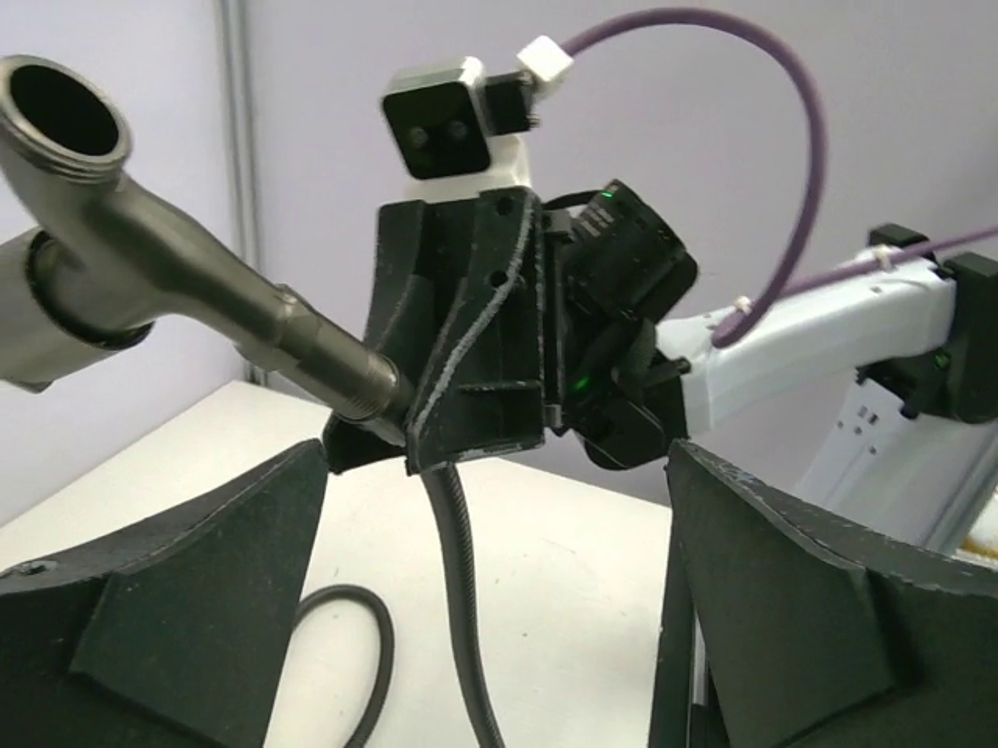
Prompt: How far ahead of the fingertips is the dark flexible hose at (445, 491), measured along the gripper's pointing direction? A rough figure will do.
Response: 2 cm

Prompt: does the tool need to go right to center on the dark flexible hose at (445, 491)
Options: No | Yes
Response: No

